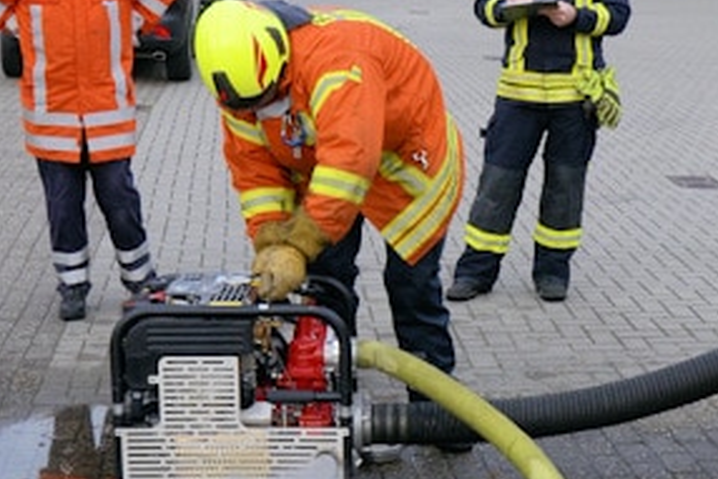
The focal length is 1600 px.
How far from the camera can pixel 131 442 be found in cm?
451

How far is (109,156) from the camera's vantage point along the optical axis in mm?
6774

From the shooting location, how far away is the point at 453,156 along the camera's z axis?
5.04m

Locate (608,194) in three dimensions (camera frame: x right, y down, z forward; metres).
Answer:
(1.60, -0.29, 10.24)

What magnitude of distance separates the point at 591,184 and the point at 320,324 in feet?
20.4

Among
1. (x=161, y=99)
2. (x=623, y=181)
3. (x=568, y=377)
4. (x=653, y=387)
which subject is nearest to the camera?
(x=653, y=387)

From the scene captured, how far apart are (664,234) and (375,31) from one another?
4579mm

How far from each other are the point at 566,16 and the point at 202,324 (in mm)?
3209

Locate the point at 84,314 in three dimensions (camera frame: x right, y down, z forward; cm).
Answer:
(-119, 33, 699)

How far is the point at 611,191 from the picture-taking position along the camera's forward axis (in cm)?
1034

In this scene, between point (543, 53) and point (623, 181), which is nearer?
point (543, 53)

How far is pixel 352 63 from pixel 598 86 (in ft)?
9.71

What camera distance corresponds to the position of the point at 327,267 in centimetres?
516

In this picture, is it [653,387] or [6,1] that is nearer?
[653,387]

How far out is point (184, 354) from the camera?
4.35 meters

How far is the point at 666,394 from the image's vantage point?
464 cm

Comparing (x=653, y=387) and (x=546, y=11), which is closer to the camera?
(x=653, y=387)

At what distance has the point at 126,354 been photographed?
446cm

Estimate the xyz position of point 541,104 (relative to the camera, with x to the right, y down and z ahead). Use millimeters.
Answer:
(824, -614, 7237)

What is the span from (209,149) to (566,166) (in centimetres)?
498

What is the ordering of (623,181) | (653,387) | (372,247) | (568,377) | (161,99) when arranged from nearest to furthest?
1. (653,387)
2. (568,377)
3. (372,247)
4. (623,181)
5. (161,99)

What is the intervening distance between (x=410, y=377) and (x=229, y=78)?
1.04m

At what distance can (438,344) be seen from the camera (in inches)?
210
